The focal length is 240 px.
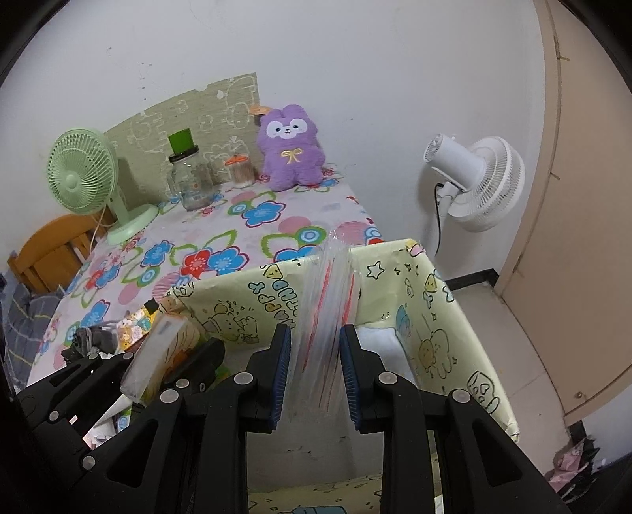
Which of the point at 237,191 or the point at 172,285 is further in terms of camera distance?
the point at 237,191

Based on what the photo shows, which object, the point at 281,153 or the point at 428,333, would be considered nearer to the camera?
the point at 428,333

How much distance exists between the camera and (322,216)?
0.404 m

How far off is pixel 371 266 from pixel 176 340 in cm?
14.7

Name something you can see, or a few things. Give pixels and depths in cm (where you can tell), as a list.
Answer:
- white fan (474,178): 48.7 cm
- clear plastic packet (328,285)
- tissue pack (158,356): 9.6 cm

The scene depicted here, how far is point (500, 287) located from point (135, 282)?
1.486 m

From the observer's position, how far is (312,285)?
5.28 inches

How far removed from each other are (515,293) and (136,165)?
164.7 centimetres

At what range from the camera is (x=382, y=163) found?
646mm

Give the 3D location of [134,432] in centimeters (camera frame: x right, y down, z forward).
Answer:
(-5.3, 4.8, 4.5)

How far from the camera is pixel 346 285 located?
134mm

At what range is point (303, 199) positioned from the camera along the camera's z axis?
46.2 cm

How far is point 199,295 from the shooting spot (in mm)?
175

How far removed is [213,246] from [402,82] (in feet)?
2.059

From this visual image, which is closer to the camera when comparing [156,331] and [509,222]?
[156,331]

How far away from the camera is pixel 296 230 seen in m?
0.381

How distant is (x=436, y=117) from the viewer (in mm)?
551

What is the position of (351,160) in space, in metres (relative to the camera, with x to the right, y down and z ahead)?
(0.105, -0.311, 0.631)
